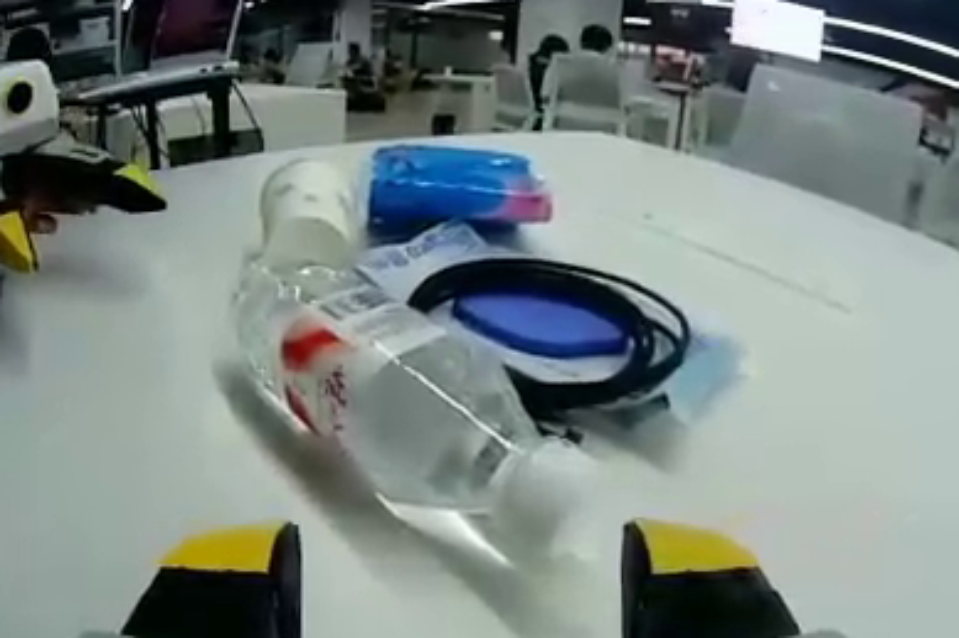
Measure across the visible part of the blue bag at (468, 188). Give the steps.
Physical span: about 12.7 cm
Edge pixels: (371, 188), (546, 188)
Apparent span = 546 - 371 = 175 px
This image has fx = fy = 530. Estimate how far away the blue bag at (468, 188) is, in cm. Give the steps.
Distance = focal length * physical span / apparent span = 530 * 12.7 / 175 = 38.5 cm
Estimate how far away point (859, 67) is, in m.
3.65
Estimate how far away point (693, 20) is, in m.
3.00
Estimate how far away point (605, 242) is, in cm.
43.7
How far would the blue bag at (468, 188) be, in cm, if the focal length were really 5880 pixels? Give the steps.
Distance = focal length * physical span / apparent span = 5880 * 12.7 / 175 = 426.7 cm
